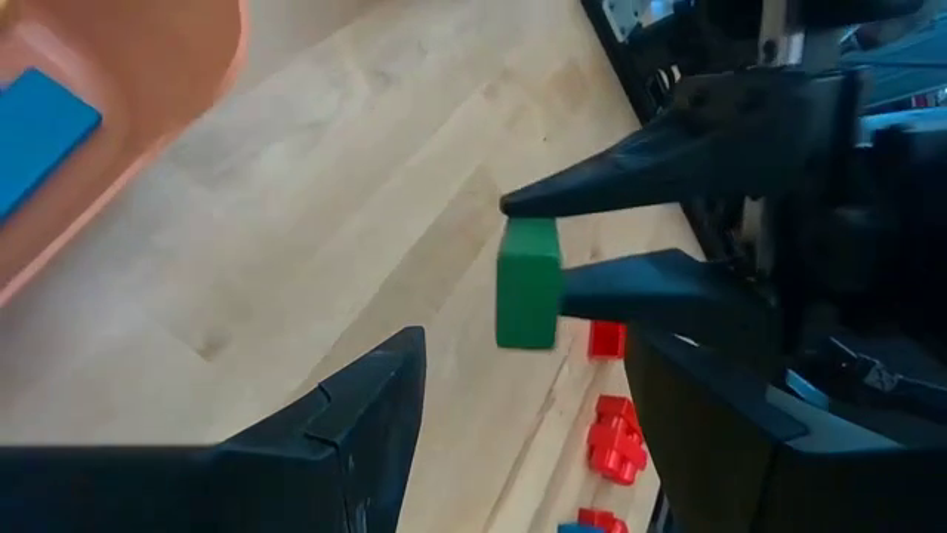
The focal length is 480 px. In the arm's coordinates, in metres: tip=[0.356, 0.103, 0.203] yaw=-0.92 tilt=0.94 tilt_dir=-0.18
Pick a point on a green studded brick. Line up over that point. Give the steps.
Green studded brick: at (527, 258)
Spot straight below the gripper: (223, 370)
Error right in the picture ≈ -0.004 m
Error up in the picture ≈ 0.022 m
Picture right, in the arm's axes = (cos(yaw), sin(yaw)) = (cos(-0.92), sin(-0.92)) = (0.606, -0.796)
Picture up, in the arm's axes = (-sin(yaw), cos(yaw)) = (0.796, 0.606)
Move = error right × picture right + error up × picture up = -0.004 × (0.606, -0.796) + 0.022 × (0.796, 0.606) = (0.015, 0.017) m
New position = tip + move = (0.356, 0.103) + (0.015, 0.017) = (0.371, 0.120) m
Distance to move = √(0.015² + 0.017²) = 0.023 m
Lined up before moving (within 0.02 m)? 0.023 ≥ 0.02, so no
